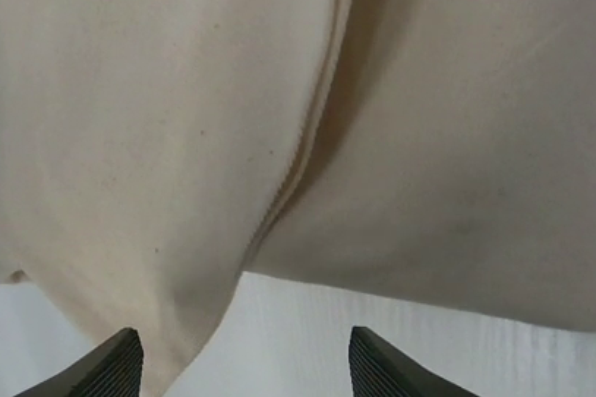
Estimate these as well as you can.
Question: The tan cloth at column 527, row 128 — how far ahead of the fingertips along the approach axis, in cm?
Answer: About 2.9 cm.

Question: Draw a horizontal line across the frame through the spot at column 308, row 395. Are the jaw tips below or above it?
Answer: Above.

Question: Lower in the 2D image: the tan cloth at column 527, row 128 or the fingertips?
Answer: The fingertips.

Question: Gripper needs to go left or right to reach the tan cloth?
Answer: Right.

